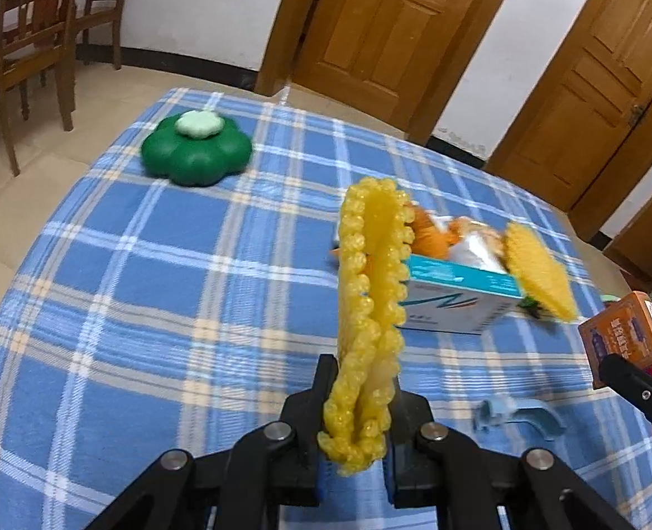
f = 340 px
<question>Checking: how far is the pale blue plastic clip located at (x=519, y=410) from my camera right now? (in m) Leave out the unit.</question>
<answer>0.188</answer>
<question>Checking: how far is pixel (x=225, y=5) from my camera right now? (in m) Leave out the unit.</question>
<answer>1.380</answer>
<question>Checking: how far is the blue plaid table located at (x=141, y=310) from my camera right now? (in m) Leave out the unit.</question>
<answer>0.173</answer>
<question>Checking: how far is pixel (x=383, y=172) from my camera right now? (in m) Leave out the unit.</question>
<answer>0.348</answer>
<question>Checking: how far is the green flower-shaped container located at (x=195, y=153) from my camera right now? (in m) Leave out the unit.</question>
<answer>0.239</answer>
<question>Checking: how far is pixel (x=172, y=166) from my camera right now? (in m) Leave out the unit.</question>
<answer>0.236</answer>
